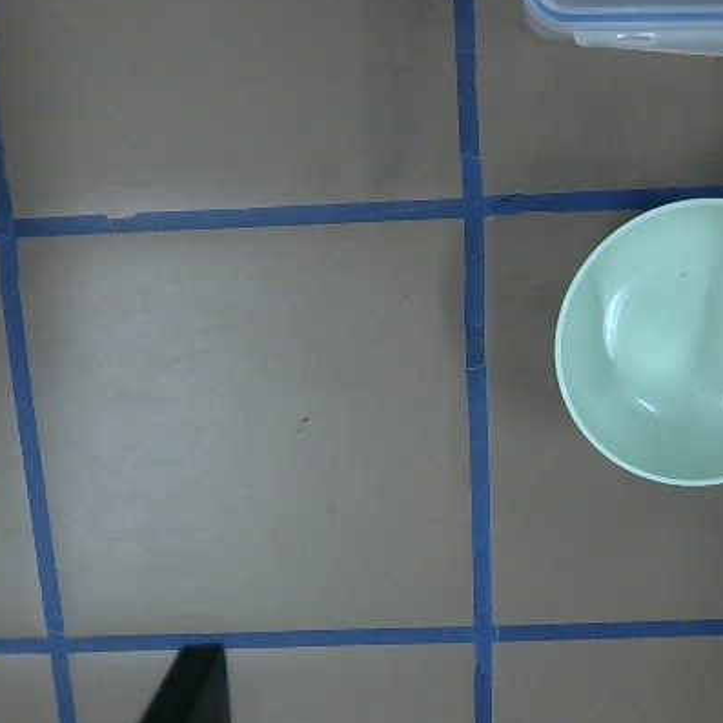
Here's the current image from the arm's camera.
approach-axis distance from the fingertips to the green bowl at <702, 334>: 28.7 cm
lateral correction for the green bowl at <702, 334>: right
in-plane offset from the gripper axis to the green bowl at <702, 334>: right 13.5 cm and up 3.6 cm
